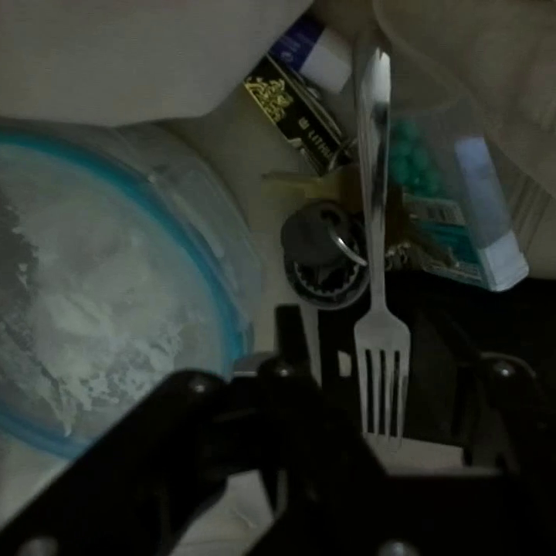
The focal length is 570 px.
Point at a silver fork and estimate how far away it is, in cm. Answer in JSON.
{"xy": [381, 329], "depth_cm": 25.0}
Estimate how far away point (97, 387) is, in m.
0.254
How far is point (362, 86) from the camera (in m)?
0.217
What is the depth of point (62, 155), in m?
0.186
